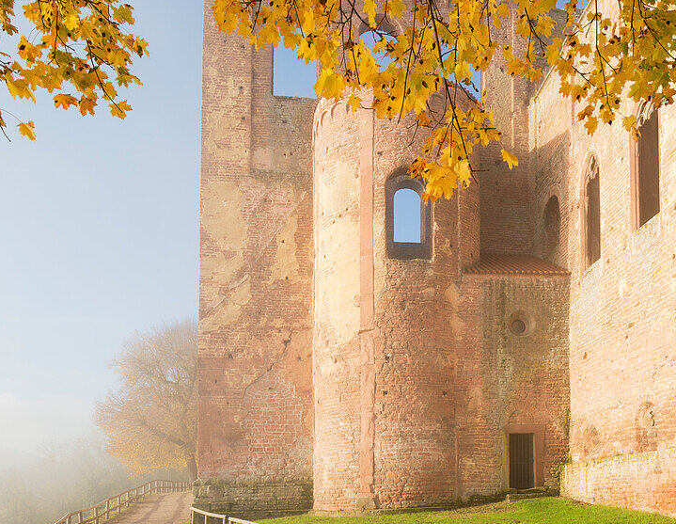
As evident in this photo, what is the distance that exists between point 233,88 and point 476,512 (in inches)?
549

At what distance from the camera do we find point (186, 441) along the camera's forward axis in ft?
136

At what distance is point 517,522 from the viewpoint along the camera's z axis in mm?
14681

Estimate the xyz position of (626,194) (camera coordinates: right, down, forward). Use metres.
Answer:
(5.74, -1.35, 15.73)

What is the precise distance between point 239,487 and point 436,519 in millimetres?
7360

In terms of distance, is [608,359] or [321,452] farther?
[321,452]

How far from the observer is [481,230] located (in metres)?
22.4

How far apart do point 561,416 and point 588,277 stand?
136 inches

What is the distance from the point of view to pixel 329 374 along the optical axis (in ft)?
65.2

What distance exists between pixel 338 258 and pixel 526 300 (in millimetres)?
4747

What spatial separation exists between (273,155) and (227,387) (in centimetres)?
678

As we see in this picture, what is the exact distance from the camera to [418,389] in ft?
61.0

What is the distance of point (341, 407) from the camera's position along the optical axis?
19.3 m

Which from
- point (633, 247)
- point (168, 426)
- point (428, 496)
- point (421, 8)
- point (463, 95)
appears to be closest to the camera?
point (421, 8)

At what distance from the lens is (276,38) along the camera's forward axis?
5.35 meters

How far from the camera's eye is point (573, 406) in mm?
18783

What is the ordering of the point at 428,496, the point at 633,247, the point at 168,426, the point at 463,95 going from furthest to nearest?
the point at 168,426 → the point at 463,95 → the point at 428,496 → the point at 633,247

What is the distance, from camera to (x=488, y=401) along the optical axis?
62.5 feet

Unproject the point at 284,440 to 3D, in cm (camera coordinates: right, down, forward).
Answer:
(-144, 484, 2221)

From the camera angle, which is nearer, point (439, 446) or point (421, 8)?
point (421, 8)

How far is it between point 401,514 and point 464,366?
3.70 m

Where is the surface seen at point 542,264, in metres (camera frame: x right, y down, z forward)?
(5.27, 0.07, 20.52)

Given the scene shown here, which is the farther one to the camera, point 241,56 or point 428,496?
point 241,56
